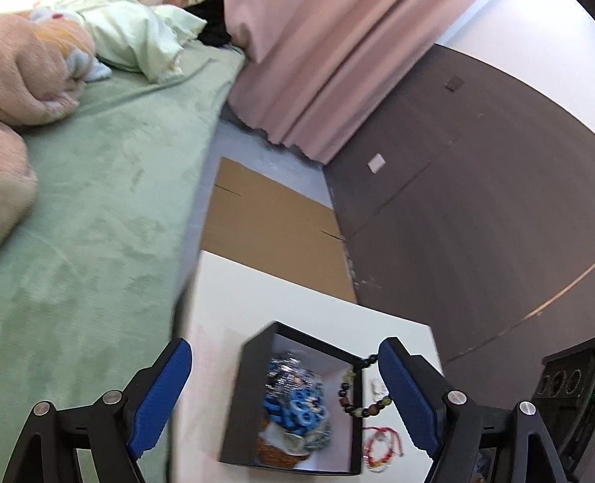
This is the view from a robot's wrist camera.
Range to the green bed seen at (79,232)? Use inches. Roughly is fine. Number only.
8
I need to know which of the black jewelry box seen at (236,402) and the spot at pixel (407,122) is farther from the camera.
spot at pixel (407,122)
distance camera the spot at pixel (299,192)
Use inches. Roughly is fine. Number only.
57
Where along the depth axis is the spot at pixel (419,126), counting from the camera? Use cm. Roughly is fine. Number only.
115
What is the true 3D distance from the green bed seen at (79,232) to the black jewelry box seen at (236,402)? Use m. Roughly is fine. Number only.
0.21
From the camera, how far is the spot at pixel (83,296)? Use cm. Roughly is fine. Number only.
17
